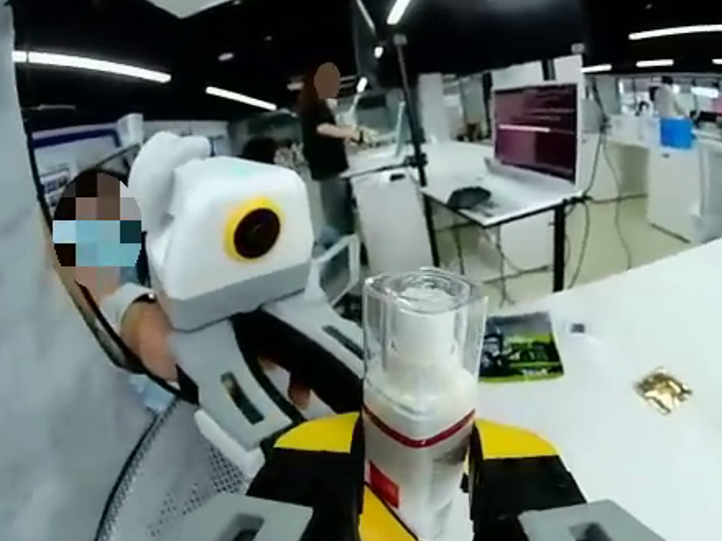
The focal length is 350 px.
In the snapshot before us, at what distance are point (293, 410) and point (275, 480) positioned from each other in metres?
0.060

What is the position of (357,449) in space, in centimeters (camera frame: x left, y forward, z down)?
(0.2, 9.0, 5.1)

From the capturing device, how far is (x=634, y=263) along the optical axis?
1.828 m

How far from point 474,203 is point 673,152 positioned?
2.468 metres

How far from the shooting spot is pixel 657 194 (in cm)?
205.0

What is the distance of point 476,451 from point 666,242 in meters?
3.005

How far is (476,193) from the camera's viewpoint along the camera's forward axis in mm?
691

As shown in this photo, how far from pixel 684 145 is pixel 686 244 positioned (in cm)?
82.2

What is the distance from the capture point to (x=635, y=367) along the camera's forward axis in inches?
13.06

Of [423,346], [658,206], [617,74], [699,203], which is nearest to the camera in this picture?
[423,346]

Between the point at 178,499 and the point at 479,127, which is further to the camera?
the point at 479,127

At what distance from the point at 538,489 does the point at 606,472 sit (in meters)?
0.287

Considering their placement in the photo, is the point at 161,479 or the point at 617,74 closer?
the point at 161,479

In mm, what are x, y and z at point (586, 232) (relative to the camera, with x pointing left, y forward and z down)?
(-1759, 2316, -294)

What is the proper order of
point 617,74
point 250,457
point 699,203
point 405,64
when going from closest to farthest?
1. point 250,457
2. point 699,203
3. point 405,64
4. point 617,74

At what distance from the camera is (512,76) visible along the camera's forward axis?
3.800 m

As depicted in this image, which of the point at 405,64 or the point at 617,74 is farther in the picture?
the point at 617,74

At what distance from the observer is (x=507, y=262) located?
2.017m

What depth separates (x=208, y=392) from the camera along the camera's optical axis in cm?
12.0

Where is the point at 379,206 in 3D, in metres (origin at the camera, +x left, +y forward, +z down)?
(-0.092, 1.804, -0.335)

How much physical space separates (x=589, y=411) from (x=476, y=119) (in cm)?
513.5

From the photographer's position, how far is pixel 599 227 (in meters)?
2.465

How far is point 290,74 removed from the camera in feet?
14.629
